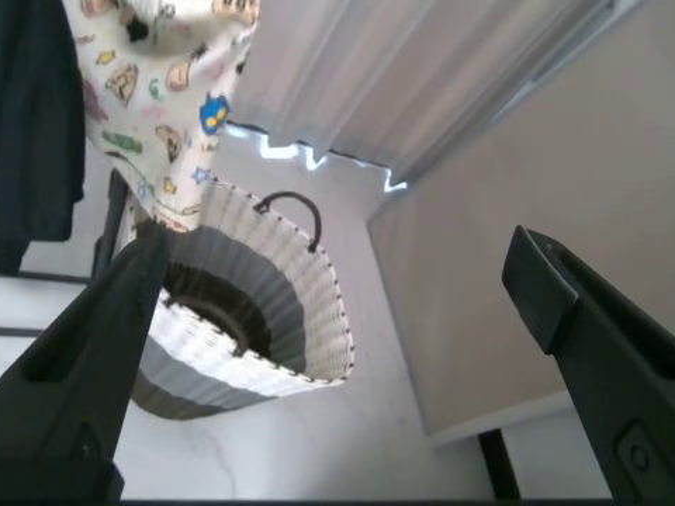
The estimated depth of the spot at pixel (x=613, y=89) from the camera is 1.15 m.
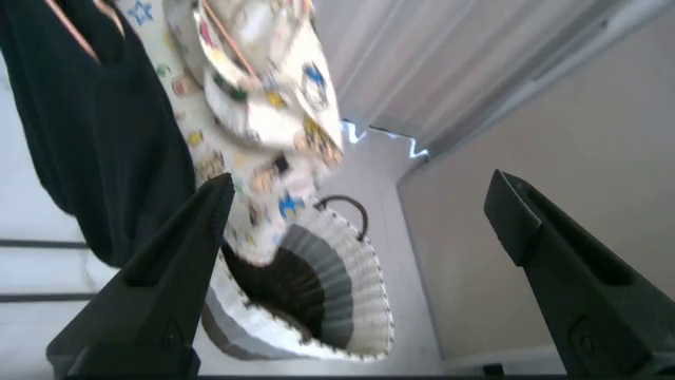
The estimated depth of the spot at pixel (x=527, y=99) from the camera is 1.21 m.
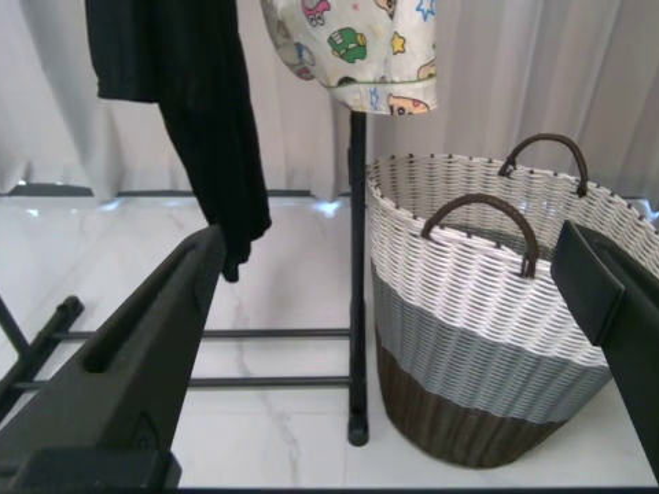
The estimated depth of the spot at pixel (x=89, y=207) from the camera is 1.64 m.
